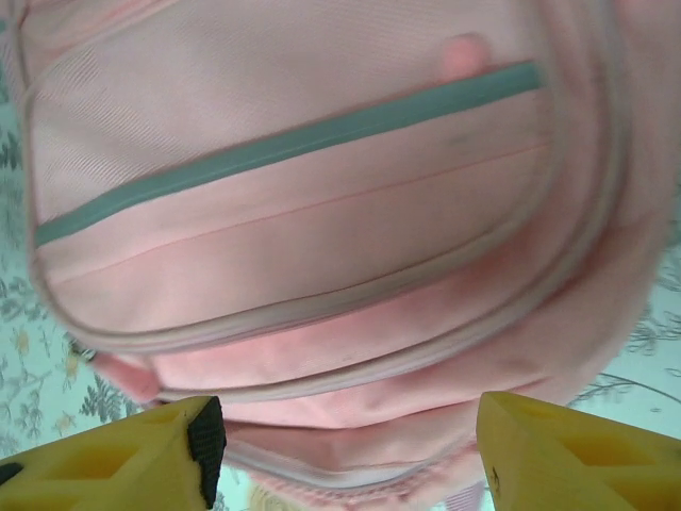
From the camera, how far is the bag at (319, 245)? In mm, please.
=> About 142 millimetres
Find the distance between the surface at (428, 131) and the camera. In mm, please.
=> About 136 millimetres
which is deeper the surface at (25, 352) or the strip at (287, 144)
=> The surface at (25, 352)
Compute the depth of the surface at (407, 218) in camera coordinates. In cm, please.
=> About 13.9 centimetres
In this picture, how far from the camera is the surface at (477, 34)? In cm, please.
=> About 13.6 centimetres
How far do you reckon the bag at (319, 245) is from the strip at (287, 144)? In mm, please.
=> About 37 millimetres
